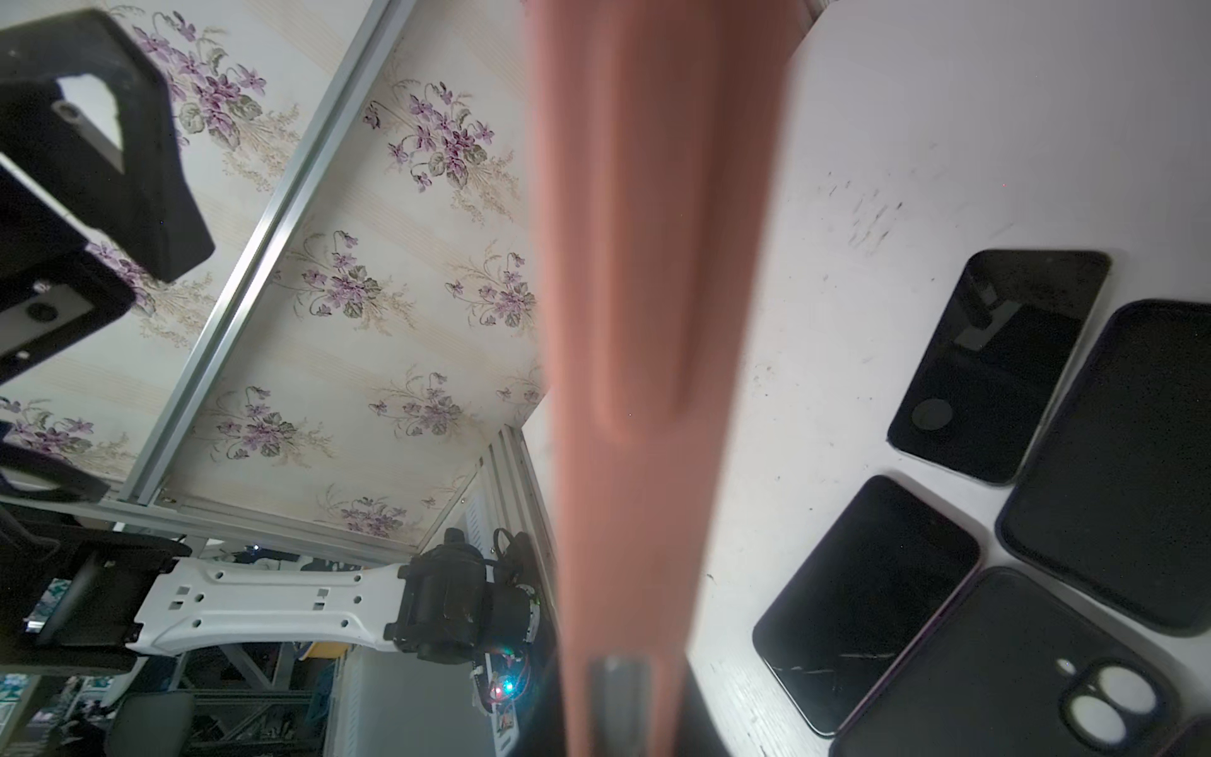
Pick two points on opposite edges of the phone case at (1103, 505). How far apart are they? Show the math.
True span ≈ 13.6 cm
Edges: (1103, 330), (1103, 602)
Apparent span = 602 - 330 = 272 px
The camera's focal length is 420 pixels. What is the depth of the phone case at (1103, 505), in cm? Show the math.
Depth = focal length * true span / apparent span = 420 * 13.6 / 272 = 21.0 cm
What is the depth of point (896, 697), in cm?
24.1
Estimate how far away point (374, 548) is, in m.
0.743
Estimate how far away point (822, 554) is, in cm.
29.4
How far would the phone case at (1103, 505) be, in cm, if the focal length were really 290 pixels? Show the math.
Depth = focal length * true span / apparent span = 290 * 13.6 / 272 = 14.5 cm
